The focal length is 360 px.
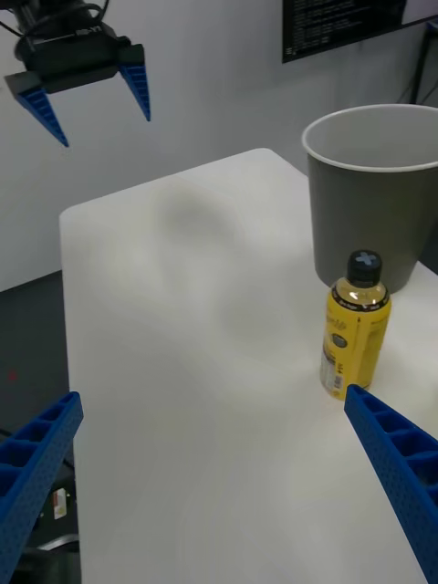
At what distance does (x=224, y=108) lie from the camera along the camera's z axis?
5.711 feet

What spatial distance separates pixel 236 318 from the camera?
582 mm

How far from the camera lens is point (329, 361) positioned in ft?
1.361

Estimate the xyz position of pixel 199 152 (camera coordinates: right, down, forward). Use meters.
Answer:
(-0.081, -0.730, 1.837)

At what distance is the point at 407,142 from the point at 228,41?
1.376 metres

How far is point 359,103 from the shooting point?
6.573ft

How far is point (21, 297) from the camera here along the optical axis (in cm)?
190.8

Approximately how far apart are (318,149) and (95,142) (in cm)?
137.6

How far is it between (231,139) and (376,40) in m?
0.884

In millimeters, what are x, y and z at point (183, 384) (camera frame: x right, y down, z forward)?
(-44, 125, 502)

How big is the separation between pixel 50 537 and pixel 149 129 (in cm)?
159.0

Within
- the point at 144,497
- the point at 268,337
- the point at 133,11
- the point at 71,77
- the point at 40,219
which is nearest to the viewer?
the point at 144,497

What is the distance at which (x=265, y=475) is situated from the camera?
40.3cm

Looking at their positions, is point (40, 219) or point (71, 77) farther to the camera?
point (40, 219)

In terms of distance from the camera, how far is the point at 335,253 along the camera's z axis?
0.533 meters

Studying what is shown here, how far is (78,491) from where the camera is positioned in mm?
410

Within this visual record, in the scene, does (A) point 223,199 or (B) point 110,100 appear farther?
(B) point 110,100

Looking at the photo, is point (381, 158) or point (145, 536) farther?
point (381, 158)

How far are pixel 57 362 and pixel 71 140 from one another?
985 millimetres

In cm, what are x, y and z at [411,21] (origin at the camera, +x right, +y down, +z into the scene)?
(81.9, -114.0, 148.0)

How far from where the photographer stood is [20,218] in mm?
1700

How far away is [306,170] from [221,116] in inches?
26.29

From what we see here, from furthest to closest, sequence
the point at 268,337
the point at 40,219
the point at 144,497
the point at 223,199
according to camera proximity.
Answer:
the point at 40,219 → the point at 223,199 → the point at 268,337 → the point at 144,497
